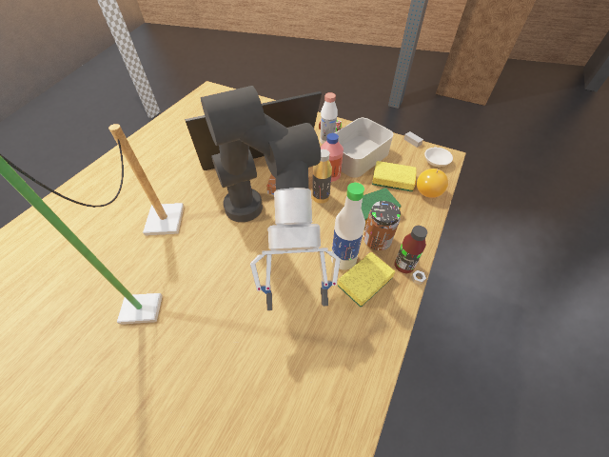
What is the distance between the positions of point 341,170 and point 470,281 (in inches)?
35.50

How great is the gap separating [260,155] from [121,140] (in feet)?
1.375

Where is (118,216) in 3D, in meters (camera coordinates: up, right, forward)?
(0.031, -0.487, 0.829)

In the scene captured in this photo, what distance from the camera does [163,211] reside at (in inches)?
30.98

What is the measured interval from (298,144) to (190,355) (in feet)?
1.462

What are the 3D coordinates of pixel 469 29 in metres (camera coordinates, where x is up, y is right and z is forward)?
(1.273, 1.059, 2.032)

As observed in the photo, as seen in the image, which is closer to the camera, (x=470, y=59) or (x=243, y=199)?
(x=243, y=199)

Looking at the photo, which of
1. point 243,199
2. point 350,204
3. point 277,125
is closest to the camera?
point 277,125

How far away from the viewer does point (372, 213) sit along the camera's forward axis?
68.9cm

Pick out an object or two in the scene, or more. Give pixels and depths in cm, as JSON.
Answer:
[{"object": "bottle", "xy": [349, 228], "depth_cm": 61.2}, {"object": "sponge", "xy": [365, 279], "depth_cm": 67.9}, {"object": "bowl", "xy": [438, 156], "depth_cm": 96.6}]

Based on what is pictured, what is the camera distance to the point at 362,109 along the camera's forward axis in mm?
2283

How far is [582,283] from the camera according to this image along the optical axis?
1.415 metres

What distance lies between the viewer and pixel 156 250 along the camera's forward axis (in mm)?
762

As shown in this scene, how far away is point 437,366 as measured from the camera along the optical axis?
47.28 inches

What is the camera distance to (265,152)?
53.1 centimetres

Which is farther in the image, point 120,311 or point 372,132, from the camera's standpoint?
point 372,132

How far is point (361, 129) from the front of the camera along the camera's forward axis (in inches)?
39.93

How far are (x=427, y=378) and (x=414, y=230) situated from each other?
0.806m
